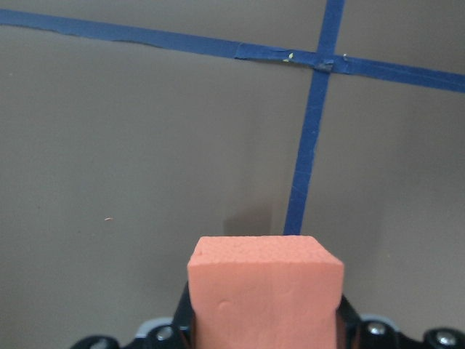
Q1. Say whether the orange block is less than 18 mm from the pincer tips. Answer yes or no.
A1. no

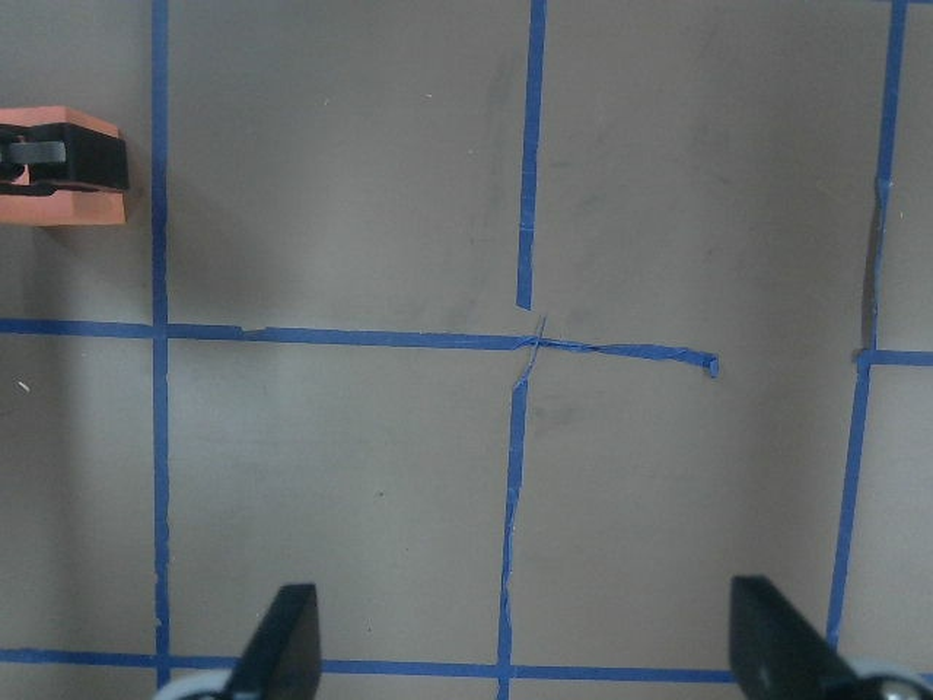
Q2. Say whether the orange block is less than 600 mm from the pincer tips. Answer yes or no.
A2. yes

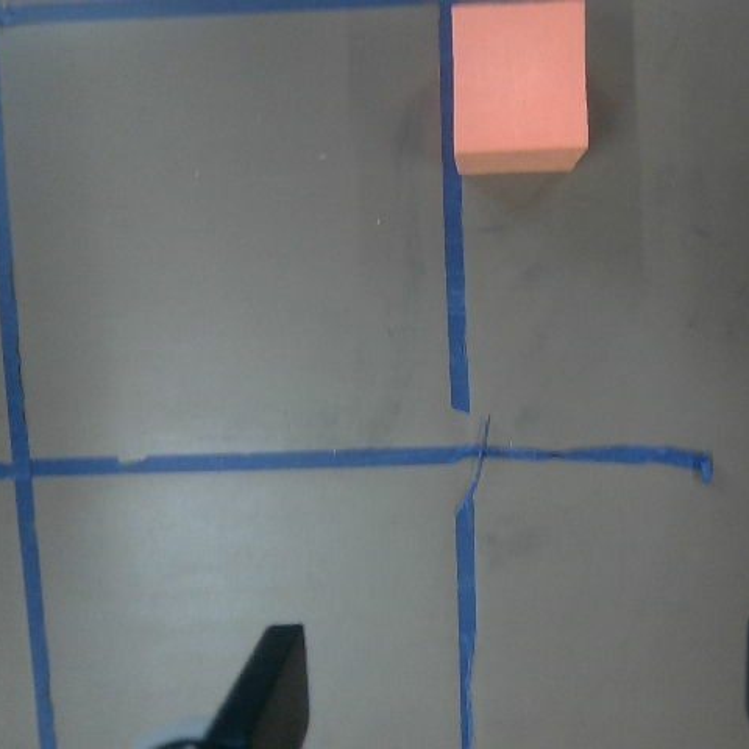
Q3. Say whether the orange block is less than 600 mm from the pincer tips. Answer yes or no.
A3. yes

